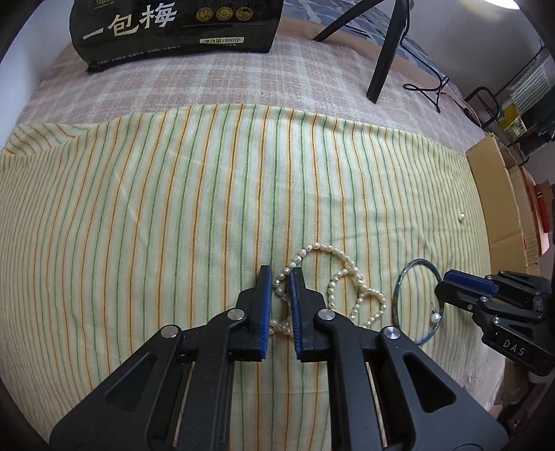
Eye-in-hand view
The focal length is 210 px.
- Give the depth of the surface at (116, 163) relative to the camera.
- 110 mm.
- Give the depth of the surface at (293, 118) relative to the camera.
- 154 mm.
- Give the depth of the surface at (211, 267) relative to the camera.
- 109 mm.
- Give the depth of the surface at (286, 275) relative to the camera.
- 117 mm.
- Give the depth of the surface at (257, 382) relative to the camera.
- 94 mm.
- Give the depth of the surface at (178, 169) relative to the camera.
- 120 mm.
